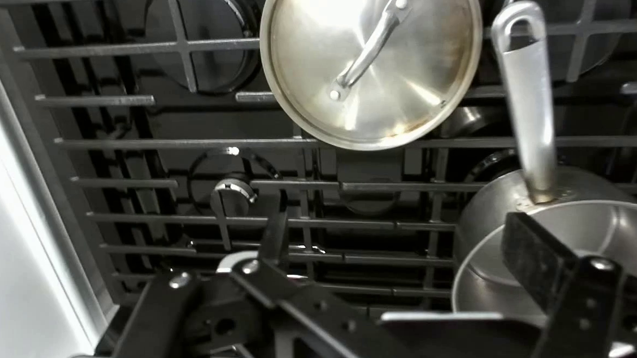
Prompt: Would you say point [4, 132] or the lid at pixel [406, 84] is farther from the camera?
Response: point [4, 132]

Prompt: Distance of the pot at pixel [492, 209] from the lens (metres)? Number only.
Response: 0.341

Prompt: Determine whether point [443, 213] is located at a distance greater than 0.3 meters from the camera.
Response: yep

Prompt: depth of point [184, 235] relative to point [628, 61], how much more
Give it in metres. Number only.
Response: 0.163

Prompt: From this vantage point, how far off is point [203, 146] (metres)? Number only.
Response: 0.435

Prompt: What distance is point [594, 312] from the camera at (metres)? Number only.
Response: 0.088

